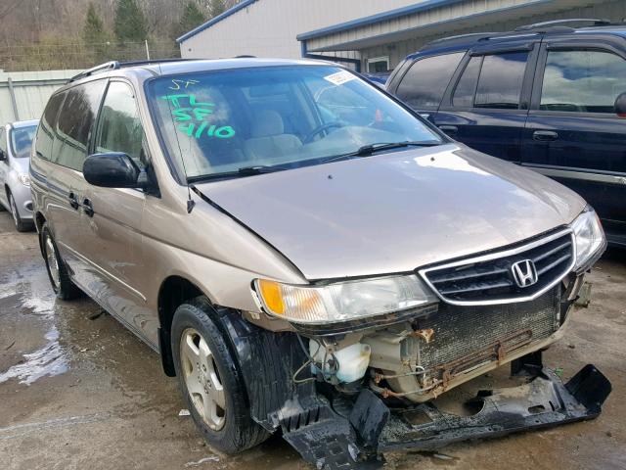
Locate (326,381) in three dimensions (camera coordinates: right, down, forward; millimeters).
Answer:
(53, 589, 2480)

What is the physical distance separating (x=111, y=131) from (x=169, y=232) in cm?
117

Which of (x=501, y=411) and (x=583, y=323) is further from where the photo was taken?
(x=583, y=323)

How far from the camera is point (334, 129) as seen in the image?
3.48 meters

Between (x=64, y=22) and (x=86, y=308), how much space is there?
57479mm

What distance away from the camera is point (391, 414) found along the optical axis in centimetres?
269

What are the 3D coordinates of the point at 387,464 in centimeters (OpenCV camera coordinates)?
(33, 100, 269)

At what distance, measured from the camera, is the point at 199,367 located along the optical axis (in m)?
2.90

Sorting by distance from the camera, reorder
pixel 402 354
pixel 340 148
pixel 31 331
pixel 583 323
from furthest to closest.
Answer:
pixel 31 331
pixel 583 323
pixel 340 148
pixel 402 354

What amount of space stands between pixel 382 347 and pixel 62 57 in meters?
43.0

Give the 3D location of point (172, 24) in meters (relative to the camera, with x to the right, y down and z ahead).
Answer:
(-12.98, -19.40, 56.91)

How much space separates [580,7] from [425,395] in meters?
11.0

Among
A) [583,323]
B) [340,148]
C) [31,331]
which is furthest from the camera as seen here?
[31,331]

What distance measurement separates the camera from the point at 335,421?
2.49m

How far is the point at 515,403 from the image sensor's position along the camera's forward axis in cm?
281

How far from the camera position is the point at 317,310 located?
223 cm

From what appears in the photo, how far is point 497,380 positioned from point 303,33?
61.4 ft

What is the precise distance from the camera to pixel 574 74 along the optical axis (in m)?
5.27

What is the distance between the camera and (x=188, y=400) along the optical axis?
122 inches

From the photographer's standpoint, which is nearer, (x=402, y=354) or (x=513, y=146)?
(x=402, y=354)

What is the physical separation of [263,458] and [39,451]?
1200 millimetres

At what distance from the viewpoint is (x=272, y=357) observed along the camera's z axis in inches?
98.1

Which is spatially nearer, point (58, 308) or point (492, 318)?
point (492, 318)
